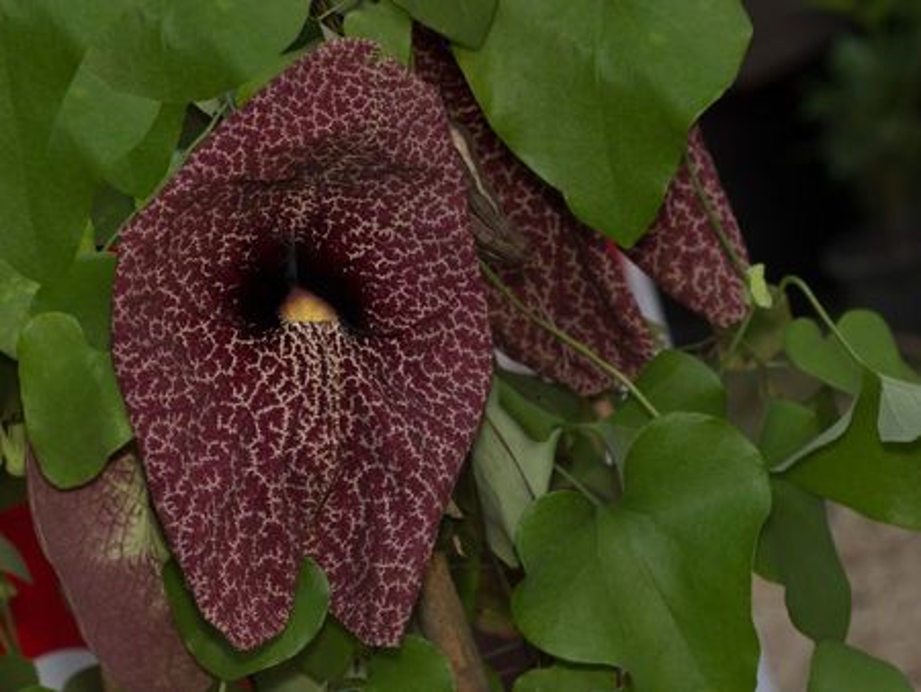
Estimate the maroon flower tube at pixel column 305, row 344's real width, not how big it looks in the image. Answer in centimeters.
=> 11 cm
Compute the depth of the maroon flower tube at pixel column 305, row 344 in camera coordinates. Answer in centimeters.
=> 96 cm
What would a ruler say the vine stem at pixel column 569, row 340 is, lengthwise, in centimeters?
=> 7 cm
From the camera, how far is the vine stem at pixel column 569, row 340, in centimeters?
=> 103 cm
